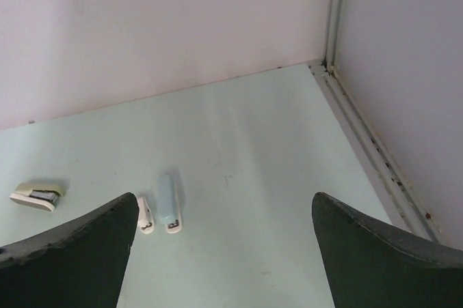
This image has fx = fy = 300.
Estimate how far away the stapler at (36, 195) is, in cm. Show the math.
Real size ≈ 5.0 cm
Opposite edges: (34, 207), (39, 183)
Size in pixels = √((39 - 34)² + (207 - 183)²) = 25 px
Distance = focal length · real size / size in pixels = 300 · 5.0 / 25 = 60.0 cm
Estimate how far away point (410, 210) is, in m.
0.469
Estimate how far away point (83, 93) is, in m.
0.740
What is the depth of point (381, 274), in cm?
8.3
